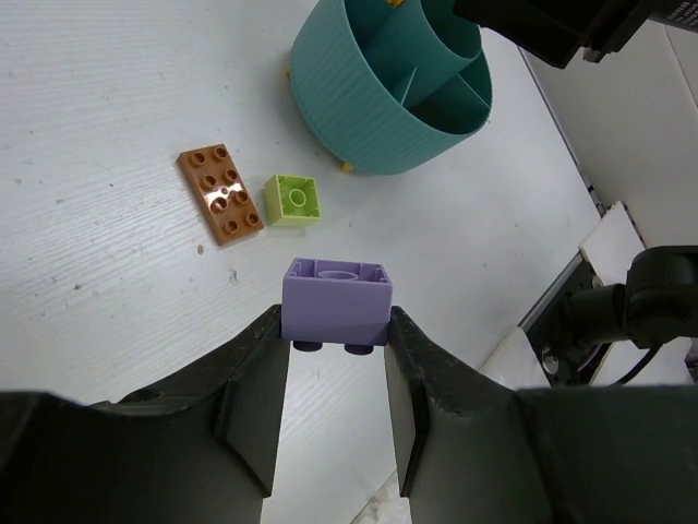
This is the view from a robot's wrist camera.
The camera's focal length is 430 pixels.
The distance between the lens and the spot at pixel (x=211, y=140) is 29.3 centimetres.
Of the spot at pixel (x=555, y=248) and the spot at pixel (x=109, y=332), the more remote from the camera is the spot at pixel (x=555, y=248).
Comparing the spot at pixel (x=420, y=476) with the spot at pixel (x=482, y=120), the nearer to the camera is the spot at pixel (x=420, y=476).
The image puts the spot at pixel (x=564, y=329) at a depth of 48.3 centimetres.
